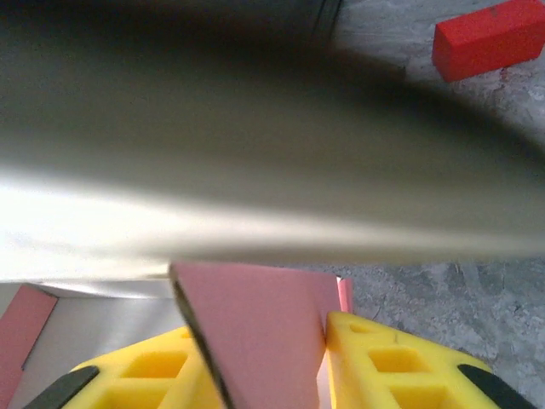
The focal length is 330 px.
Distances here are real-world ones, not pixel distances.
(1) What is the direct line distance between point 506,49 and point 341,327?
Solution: Approximately 0.230 m
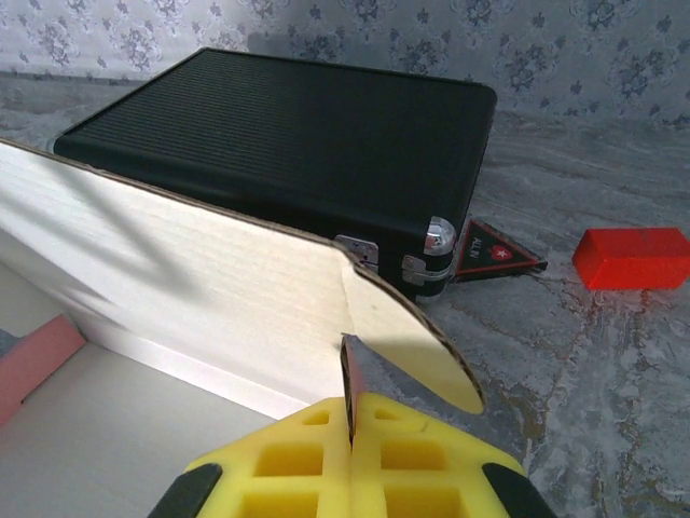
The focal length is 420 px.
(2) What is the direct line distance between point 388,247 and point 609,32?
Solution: Approximately 0.373 m
